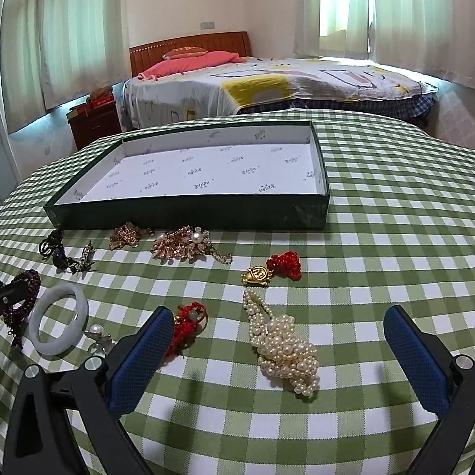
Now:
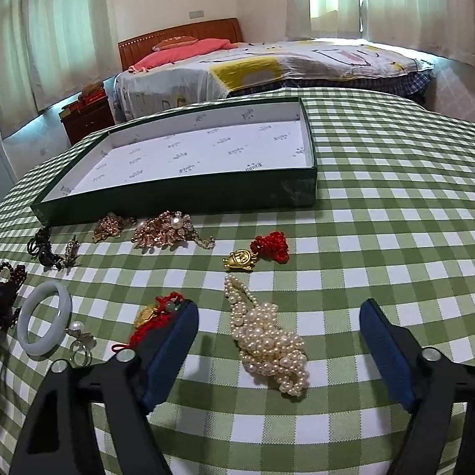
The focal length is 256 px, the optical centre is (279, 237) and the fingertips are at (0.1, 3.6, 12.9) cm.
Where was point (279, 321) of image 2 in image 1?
[294, 331]
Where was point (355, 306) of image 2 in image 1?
[361, 320]
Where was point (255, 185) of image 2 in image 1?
[270, 207]
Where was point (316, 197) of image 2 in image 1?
[326, 221]
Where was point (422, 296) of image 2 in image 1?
[419, 313]
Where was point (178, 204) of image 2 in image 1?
[194, 218]
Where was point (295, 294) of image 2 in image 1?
[307, 308]
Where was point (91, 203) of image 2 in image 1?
[108, 211]
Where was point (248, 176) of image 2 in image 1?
[263, 198]
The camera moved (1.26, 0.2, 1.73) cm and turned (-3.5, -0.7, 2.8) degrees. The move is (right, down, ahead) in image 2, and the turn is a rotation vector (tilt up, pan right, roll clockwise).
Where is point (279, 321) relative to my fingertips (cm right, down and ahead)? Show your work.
Same point in image 1: (294, 331)
Lens distortion: small
Without the rotation = (294, 331) rotated by (3.5, 0.7, -2.8) degrees = (301, 313)
Parallax in x = 301 - 279 = 22 px
Pixels from centre = 301 - 279 = 22 px
Depth = (focal length · move right - pixels from centre · move ahead) / parallax = (256 · 1.26 - 22 · 1.73) / 22 = (322.56 - 38.06) / 22 = 284.5 / 22 = 12.9 cm
Right of the camera = (x - centre x) · depth / focal length = (279 - 279) · 12.9 / 256 = 0.0 cm
Down from the camera = (y - centre y) · depth / focal length = (321 - 237) · 12.9 / 256 = 4.2 cm
Offset = (right, down, depth) - fingertips = (0.0, 4.2, 12.9) - (0.1, 3.6, 12.9) = (-0.1, 0.6, 0.0) cm
Between the fingers? yes
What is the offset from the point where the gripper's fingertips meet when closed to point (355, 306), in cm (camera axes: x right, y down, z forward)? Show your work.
Same point in image 1: (361, 320)
Lens distortion: too large to triangulate
Estimated depth ≈ 13.5 cm
Right of the camera ≈ 4.2 cm
Down from the camera ≈ 3.9 cm
Offset = (right, down, depth) - fingertips = (4.2, 3.9, 13.5) - (0.1, 3.6, 12.9) = (4.1, 0.3, 0.6) cm
Between the fingers? maybe
